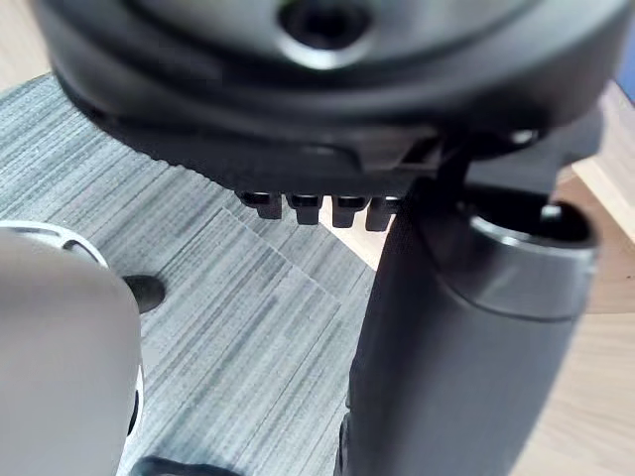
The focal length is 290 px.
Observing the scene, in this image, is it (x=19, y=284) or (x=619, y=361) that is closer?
(x=19, y=284)

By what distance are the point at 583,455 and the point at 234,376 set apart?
19.90 inches

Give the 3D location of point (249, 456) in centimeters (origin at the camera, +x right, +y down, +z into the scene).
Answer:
(-14.4, 36.2, 52.4)

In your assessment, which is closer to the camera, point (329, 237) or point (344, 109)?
point (344, 109)

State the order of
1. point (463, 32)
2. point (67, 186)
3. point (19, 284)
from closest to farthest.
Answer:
point (463, 32) → point (19, 284) → point (67, 186)

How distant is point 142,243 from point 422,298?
0.57 meters

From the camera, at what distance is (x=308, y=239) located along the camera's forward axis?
622mm

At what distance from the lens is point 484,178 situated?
0.161 ft

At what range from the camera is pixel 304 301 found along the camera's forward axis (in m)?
0.60

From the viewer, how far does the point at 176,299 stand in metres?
0.52

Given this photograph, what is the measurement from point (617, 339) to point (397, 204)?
0.43 m

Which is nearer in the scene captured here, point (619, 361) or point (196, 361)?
point (619, 361)

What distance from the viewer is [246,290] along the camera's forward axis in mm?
562

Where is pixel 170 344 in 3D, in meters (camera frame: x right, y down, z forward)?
(-0.274, 0.156, 0.505)

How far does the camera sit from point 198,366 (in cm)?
51.6

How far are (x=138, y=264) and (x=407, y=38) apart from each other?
0.58m

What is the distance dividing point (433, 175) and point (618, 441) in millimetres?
439

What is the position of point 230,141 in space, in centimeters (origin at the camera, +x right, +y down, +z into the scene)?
(-1.8, -2.0, 5.3)

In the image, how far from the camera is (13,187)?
0.46m

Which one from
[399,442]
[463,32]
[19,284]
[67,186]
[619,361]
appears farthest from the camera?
[67,186]

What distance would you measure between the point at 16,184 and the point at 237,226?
0.34 metres

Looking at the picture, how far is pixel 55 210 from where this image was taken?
1.556ft

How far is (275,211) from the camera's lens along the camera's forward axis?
14.7cm
